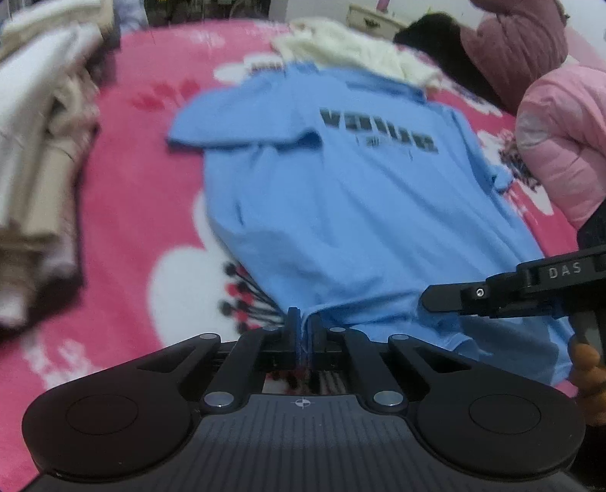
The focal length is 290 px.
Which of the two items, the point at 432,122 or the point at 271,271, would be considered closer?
the point at 271,271

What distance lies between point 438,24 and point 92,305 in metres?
1.276

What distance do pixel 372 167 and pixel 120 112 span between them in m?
0.329

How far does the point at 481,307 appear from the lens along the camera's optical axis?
14.9 cm

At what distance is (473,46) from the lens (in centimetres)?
62.6

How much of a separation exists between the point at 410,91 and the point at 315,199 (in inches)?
14.24

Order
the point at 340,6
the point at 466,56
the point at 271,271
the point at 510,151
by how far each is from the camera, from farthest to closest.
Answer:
the point at 340,6 → the point at 466,56 → the point at 510,151 → the point at 271,271

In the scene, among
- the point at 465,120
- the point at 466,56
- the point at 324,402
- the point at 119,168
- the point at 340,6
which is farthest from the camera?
the point at 340,6

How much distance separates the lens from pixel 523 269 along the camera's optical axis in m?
0.125

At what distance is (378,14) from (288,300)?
1.732 metres

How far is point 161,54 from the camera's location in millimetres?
431

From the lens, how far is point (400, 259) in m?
0.229

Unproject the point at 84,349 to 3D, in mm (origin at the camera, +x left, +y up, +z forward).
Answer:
(145, -68, 140)

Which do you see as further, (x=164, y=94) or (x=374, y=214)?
(x=164, y=94)

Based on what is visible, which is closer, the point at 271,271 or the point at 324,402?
the point at 324,402

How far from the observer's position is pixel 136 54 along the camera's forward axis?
425 mm

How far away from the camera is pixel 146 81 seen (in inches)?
13.90

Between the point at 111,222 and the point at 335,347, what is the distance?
206 mm

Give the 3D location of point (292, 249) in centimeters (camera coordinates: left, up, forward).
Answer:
(0.7, -0.2, 18.7)

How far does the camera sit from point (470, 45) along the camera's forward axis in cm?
63.2

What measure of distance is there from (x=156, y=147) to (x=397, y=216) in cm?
25.4

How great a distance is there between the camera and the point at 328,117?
0.340 meters

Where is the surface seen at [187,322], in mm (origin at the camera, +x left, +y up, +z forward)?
(75, -50, 171)
